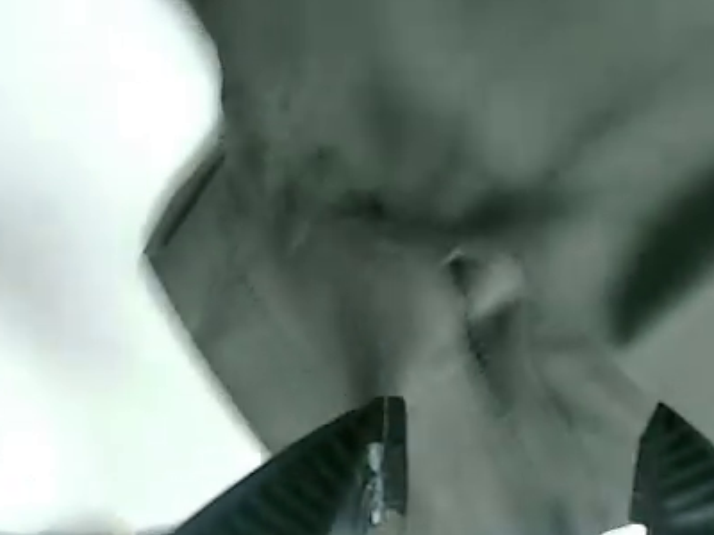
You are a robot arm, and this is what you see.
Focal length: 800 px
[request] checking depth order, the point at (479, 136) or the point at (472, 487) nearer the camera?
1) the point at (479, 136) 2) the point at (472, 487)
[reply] 1
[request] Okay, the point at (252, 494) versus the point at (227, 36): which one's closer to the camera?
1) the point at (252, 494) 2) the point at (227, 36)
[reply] 1
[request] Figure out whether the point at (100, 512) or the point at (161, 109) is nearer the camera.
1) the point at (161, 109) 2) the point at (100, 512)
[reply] 1
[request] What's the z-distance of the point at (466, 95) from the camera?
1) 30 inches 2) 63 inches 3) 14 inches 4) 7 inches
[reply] 4
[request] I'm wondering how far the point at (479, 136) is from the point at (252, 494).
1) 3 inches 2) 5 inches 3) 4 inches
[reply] 3
